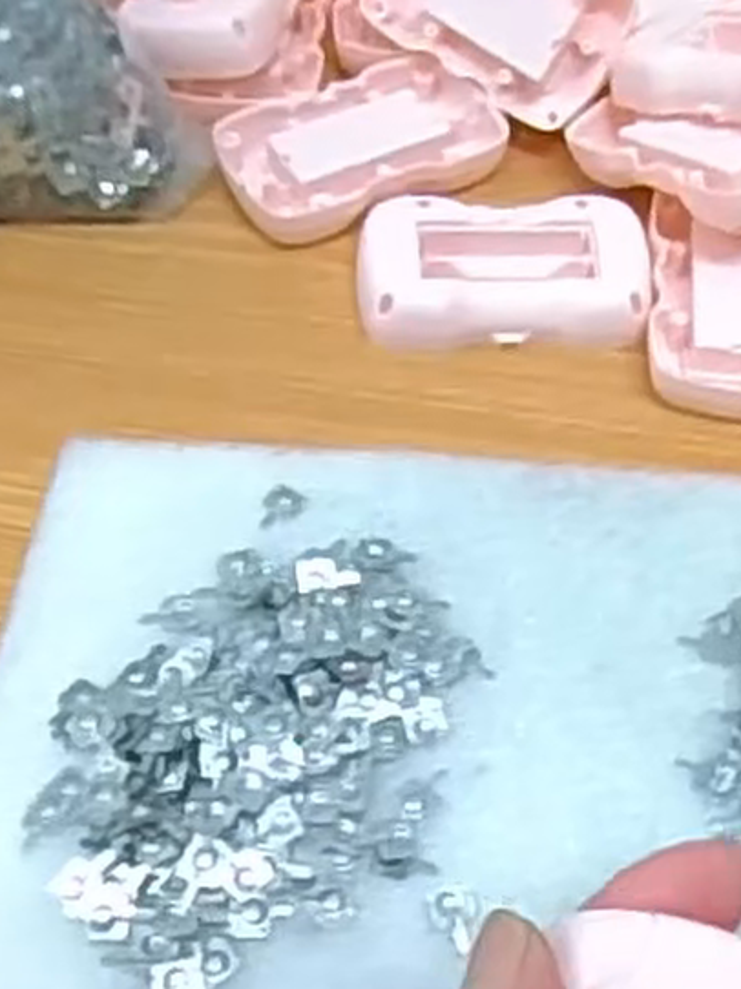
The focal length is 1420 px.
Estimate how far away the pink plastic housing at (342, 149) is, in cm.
45.1
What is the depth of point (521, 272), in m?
0.41
